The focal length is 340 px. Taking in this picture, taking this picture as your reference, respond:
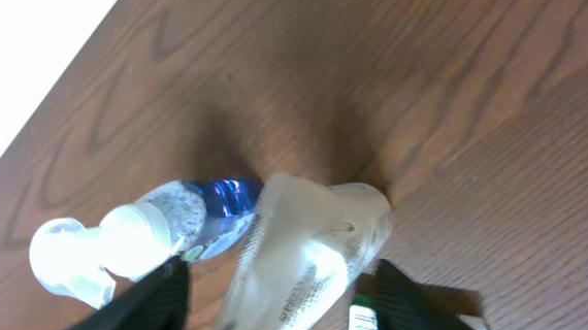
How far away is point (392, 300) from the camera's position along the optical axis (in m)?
0.079

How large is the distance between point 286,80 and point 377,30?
0.082 m

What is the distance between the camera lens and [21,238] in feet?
1.335

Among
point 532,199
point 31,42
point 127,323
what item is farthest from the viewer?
point 31,42

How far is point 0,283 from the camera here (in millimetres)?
420

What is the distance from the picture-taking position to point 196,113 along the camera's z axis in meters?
0.318

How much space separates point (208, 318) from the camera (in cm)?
31.0

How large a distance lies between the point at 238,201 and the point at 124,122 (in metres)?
0.185

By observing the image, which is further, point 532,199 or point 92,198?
point 92,198

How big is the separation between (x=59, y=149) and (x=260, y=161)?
0.267m

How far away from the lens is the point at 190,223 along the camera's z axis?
205 mm

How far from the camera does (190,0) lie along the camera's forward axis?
323 mm

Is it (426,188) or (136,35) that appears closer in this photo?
(426,188)

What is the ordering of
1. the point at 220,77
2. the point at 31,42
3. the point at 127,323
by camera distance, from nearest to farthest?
the point at 127,323 < the point at 220,77 < the point at 31,42

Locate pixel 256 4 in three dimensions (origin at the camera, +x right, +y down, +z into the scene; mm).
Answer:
(-34, -144, 298)

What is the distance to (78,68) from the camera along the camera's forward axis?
0.375 meters

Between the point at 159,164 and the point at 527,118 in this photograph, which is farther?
the point at 159,164

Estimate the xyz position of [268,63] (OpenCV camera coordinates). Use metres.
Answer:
(-0.022, -0.089, 0.293)

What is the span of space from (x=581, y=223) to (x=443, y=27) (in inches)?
6.18

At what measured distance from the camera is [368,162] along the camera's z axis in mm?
263

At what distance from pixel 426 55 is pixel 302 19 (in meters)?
0.105

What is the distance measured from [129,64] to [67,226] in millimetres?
249

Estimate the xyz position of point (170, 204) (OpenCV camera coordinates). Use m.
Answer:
(-0.076, 0.024, 0.201)
